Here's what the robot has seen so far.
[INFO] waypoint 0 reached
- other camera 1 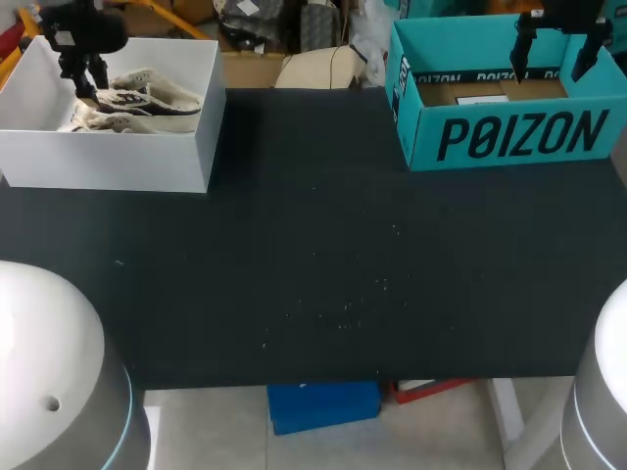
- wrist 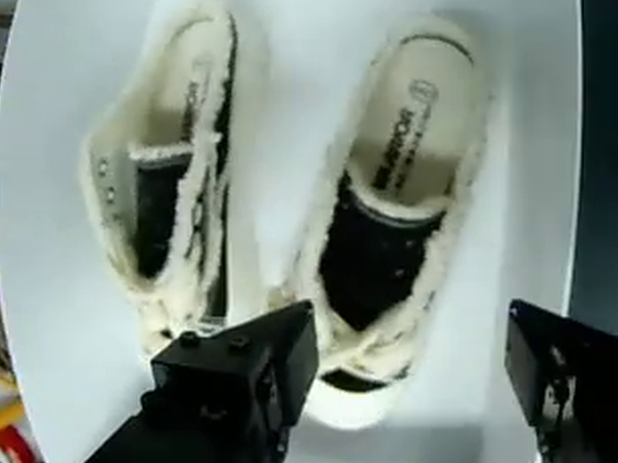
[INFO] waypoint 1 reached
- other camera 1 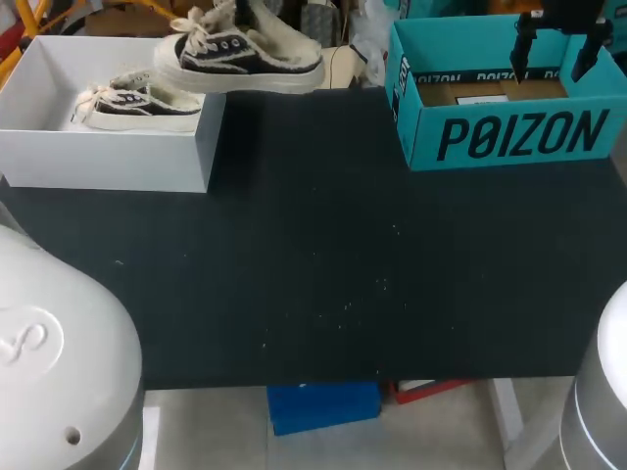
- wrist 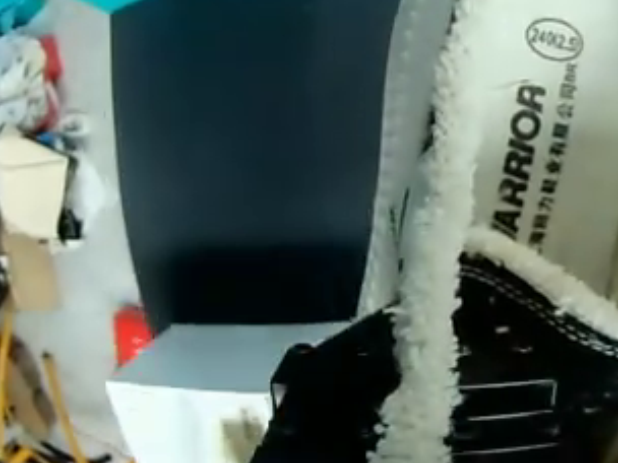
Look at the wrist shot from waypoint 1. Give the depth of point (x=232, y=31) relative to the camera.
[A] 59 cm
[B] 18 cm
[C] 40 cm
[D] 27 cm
[C]

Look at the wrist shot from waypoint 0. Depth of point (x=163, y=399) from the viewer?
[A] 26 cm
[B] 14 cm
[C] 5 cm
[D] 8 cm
[D]

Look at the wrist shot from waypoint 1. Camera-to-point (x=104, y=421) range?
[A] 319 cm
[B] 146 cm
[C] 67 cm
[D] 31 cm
[B]

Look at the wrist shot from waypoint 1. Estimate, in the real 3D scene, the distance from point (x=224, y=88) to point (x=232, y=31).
6 cm

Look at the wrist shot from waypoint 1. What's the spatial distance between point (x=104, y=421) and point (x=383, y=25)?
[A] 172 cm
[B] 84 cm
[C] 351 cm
[A]

